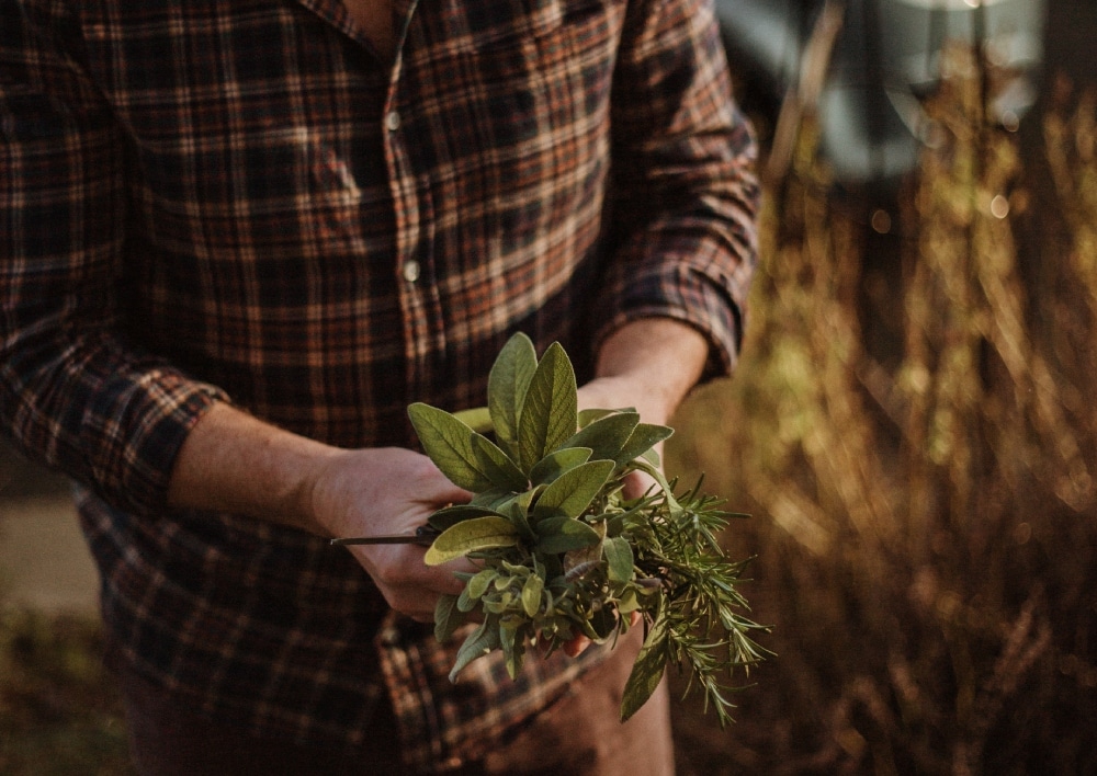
closer one? the cut herb bundle / point (538, 323) Answer: the cut herb bundle
Of the green leaf @ (547, 408) and point (203, 247), which is a longer way from the camera? Answer: point (203, 247)
Is point (567, 533) less than 64 inches away from where the picture was taken? (Y/N) Answer: Y
